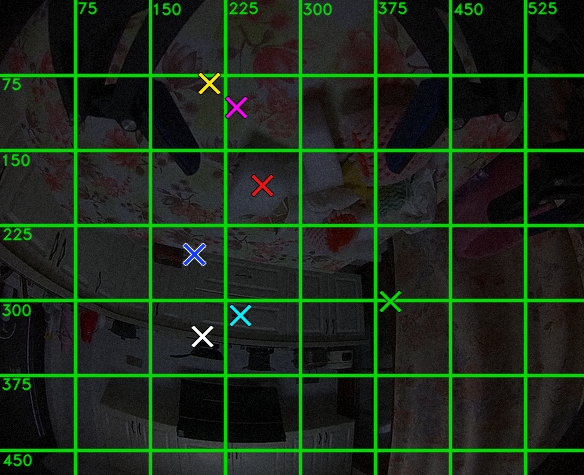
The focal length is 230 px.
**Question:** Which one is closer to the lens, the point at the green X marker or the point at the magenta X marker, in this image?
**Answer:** the point at the magenta X marker

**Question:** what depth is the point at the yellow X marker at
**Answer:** 18cm

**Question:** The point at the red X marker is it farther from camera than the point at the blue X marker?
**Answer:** no

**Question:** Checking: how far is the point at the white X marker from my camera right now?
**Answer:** 140cm

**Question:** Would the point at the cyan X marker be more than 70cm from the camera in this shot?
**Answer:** yes

